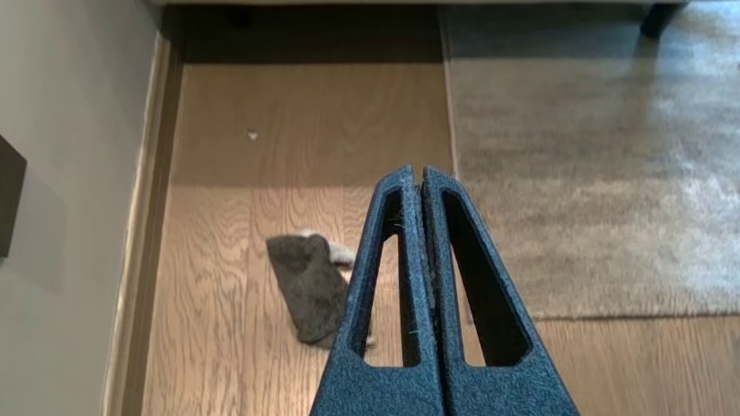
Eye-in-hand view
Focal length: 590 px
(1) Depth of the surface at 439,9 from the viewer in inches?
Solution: 37.2
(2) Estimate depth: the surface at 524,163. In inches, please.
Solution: 32.7
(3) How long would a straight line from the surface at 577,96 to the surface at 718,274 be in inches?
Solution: 12.4
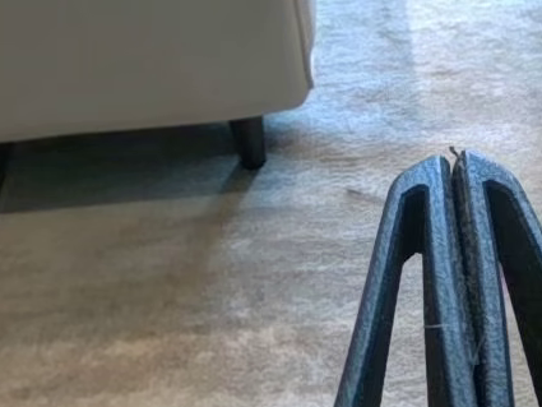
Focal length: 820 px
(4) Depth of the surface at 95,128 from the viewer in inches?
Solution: 38.3
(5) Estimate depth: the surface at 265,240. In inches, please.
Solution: 39.8
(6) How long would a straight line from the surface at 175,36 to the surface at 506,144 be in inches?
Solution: 17.7
